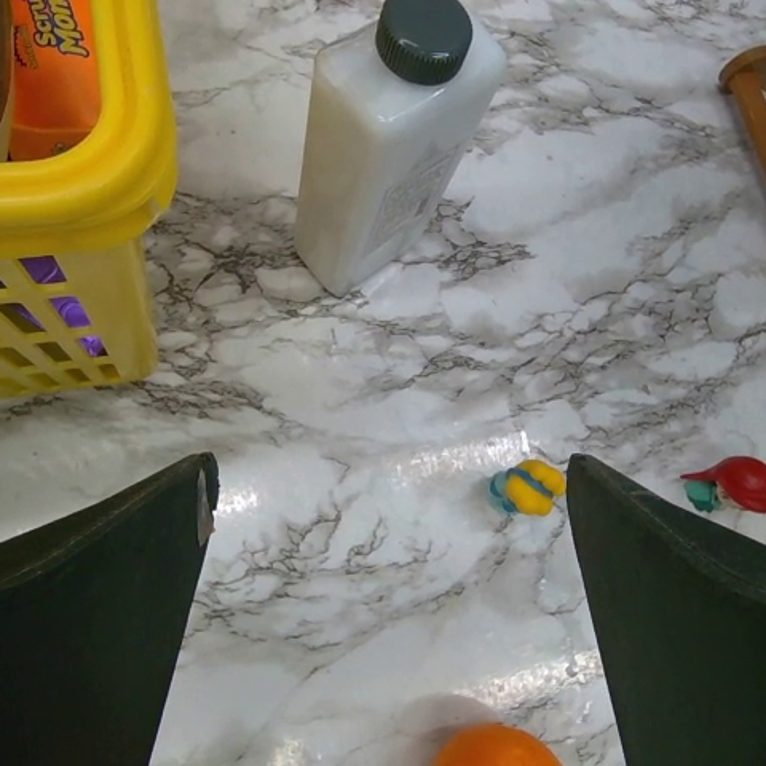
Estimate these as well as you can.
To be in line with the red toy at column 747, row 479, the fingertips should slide 20.4 centimeters to the right.
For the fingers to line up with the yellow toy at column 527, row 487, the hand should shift 6.6 centimeters to the right.
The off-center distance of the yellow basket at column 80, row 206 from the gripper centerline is 6.0 centimeters to the left.
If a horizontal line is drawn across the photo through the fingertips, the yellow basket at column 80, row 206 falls above it.
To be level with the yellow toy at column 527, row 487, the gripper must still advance 9.4 centimeters.
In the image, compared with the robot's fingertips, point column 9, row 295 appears higher.
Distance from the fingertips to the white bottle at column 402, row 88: 16.1 centimeters.
